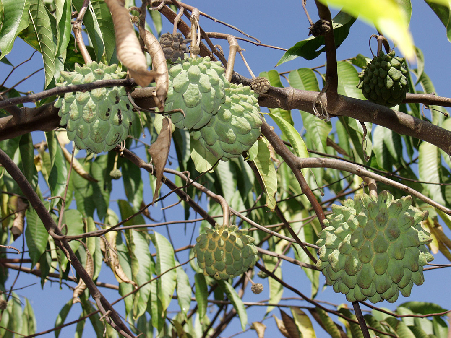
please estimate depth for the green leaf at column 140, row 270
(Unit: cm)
approx. 86.2 centimetres

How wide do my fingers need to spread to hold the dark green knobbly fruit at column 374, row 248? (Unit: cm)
approx. 9.7 centimetres

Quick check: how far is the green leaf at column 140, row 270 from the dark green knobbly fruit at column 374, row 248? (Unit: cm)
approx. 41.4 centimetres

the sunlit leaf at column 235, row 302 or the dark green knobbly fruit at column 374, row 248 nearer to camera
the dark green knobbly fruit

